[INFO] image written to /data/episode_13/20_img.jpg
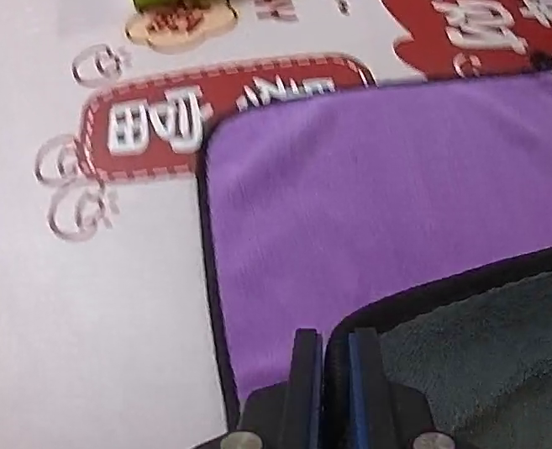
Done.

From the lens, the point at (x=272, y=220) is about twelve inches away.
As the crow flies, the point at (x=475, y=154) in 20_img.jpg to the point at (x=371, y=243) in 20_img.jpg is four inches.
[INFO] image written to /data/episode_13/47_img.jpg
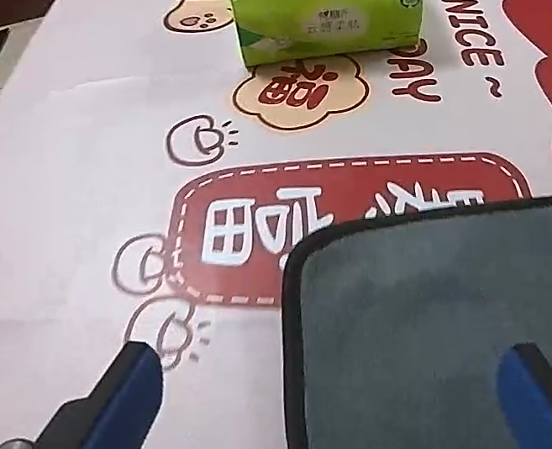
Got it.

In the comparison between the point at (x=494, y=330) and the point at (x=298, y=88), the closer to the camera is the point at (x=494, y=330).
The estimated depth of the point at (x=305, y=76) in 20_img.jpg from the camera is fifteen inches.
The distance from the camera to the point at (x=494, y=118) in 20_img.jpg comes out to thirteen inches.
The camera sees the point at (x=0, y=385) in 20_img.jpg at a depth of ten inches.
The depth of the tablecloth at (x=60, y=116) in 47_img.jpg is fifteen inches.
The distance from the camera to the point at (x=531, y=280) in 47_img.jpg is ten inches.
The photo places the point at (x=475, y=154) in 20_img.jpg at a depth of thirteen inches.
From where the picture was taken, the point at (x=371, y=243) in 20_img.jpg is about twelve inches away.
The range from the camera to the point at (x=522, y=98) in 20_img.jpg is fourteen inches.
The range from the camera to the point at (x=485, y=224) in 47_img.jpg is ten inches.
